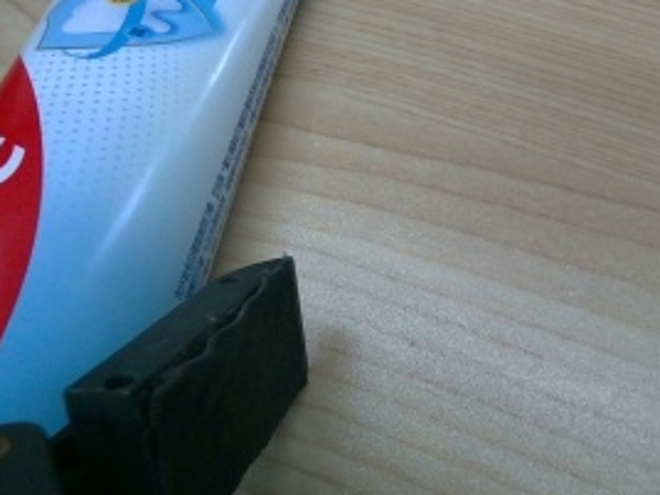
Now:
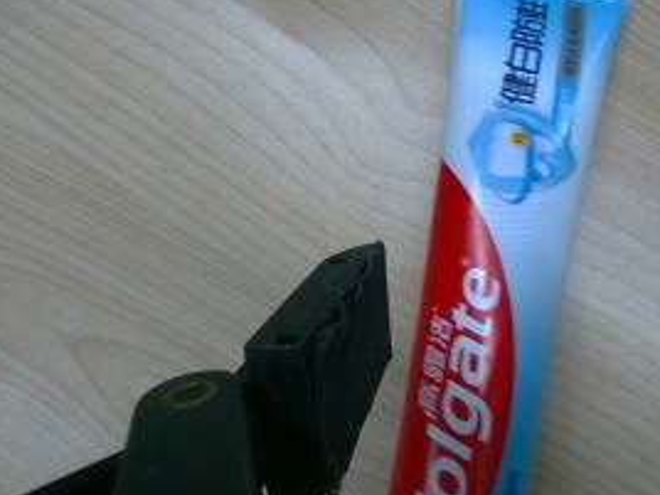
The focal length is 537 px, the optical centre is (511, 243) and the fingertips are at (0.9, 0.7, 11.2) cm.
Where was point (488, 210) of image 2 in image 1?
[42, 69]
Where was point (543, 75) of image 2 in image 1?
out of view
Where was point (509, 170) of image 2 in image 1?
[95, 27]
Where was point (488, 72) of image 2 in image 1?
out of view
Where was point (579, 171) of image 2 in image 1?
[233, 37]
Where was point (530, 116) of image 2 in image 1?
out of view
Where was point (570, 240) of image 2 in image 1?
[222, 120]
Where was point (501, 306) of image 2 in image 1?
[16, 179]
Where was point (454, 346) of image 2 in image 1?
out of view
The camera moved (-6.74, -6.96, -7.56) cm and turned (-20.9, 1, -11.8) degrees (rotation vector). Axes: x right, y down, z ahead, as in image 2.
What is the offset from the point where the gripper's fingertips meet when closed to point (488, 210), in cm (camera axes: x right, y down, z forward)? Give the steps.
In image 1: (42, 69)
Lens distortion: small
With the camera's turn undone = (42, 69) rotated by (20.9, -1, 11.8) degrees = (-23, -329)
Shift in y = -329 - 210 = -539 px
Pixels from centre = -329 - 243 = -572 px
Depth = (focal length * move down - pixels from centre * move ahead) / shift = (537 * (-6.96) - (-572) * (-7.56)) / (-539) = (-3737.52 - 4324.32) / (-539) = -8061.84 / (-539) = 15.0 cm
Right of the camera = (x - centre x) * depth / focal length = (488 - 511) * 15.0 / 537 = -0.6 cm
Down from the camera = (y - centre y) * depth / focal length = (210 - 243) * 15.0 / 537 = -0.9 cm
Offset = (right, down, depth) - fingertips = (-0.6, -0.9, 15.0) - (0.9, 0.7, 11.2) = (-1.5, -1.6, 3.8) cm
Between the fingers? no
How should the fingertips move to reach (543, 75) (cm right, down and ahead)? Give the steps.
In image 1: out of view, so can't triangulate
Estimated depth ~ 16.3 cm
Right of the camera = (x - centre x) * depth / focal length = (543 - 511) * 16.3 / 537 = 1.0 cm
Down from the camera = (y - centre y) * depth / focal length = (75 - 243) * 16.3 / 537 = -5.1 cm
Offset = (right, down, depth) - fingertips = (1.0, -5.1, 16.3) - (0.9, 0.7, 11.2) = (0.1, -5.8, 5.1) cm
Between the fingers? no
